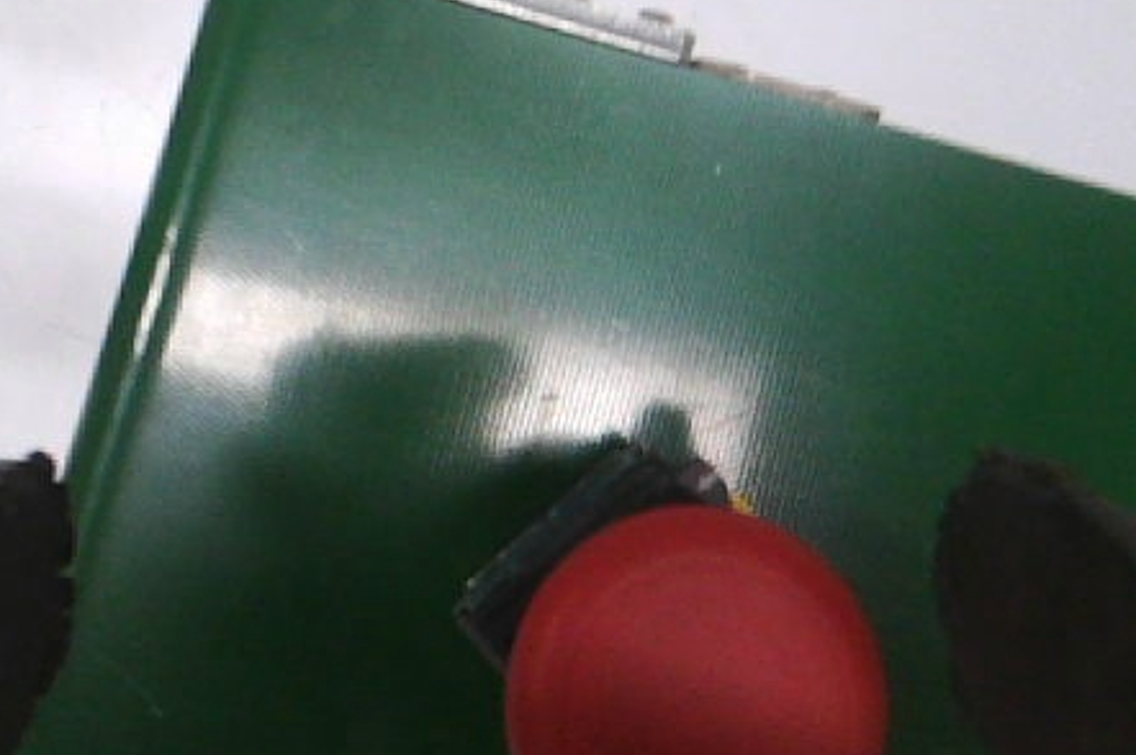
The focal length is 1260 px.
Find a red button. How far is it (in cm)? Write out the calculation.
Position in the image: (697, 694)
Endpoints: (507, 707), (885, 707)
Size in pixels = 885 − 507 = 378 px
Physical size ≈ 3.9 cm
Depth = focal length × physical size / size in pixels = 1260 × 3.9 / 378 = 13.0 cm
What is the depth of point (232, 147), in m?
0.199
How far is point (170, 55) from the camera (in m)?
0.267
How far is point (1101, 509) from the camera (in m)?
0.103
